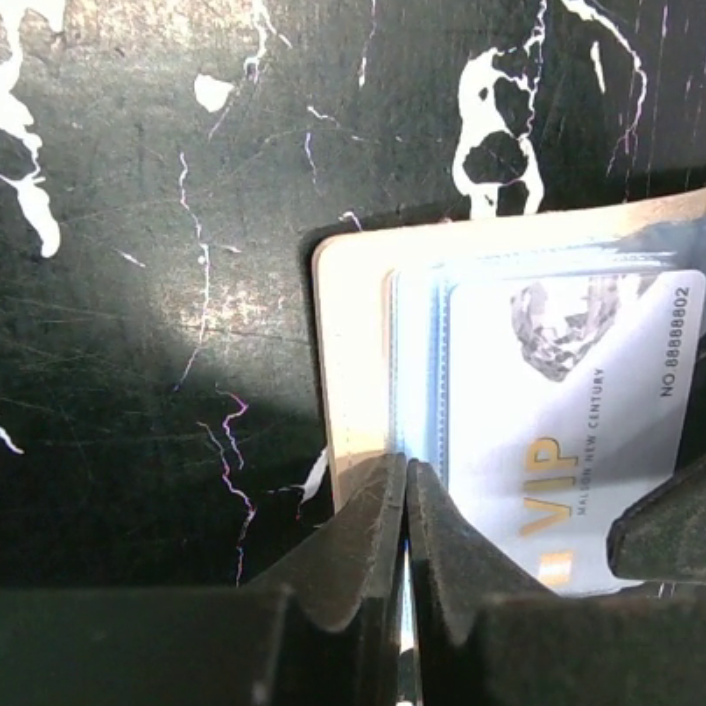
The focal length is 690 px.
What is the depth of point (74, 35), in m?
0.096
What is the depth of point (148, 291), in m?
0.112
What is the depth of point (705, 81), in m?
0.178
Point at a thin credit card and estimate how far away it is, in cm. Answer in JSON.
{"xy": [568, 377], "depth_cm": 14.9}
